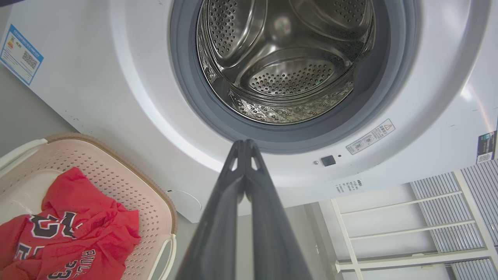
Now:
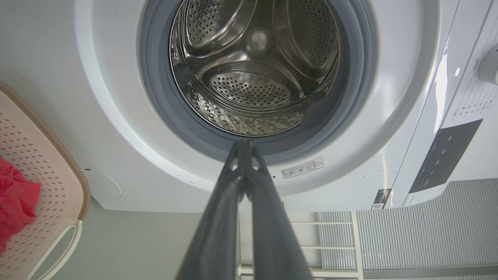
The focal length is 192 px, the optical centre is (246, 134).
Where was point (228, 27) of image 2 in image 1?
[249, 27]
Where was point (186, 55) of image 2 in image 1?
[221, 69]
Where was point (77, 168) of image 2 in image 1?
[161, 191]
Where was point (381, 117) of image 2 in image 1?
[451, 45]
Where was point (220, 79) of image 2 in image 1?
[257, 79]
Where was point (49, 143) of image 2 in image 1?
[135, 175]
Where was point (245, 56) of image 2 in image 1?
[274, 47]
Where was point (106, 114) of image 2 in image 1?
[169, 139]
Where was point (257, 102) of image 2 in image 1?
[301, 87]
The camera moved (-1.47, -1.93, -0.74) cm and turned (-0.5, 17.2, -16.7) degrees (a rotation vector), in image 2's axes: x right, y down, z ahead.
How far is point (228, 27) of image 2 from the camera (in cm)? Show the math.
In image 1: (249, 27)
Lens distortion: small
With the camera's turn undone = (249, 27) rotated by (0.5, -17.2, 16.7) degrees = (223, 20)
Disparity in y = 20 − 27 = -7 px, too small to triangulate
Depth ≈ 59.7 cm
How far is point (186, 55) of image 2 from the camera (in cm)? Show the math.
In image 1: (221, 69)
Lens distortion: small
With the camera's turn undone = (221, 69) rotated by (0.5, -17.2, 16.7) degrees = (181, 49)
Disparity in y = 49 − 55 = -6 px, too small to triangulate
Depth ≈ 65.6 cm
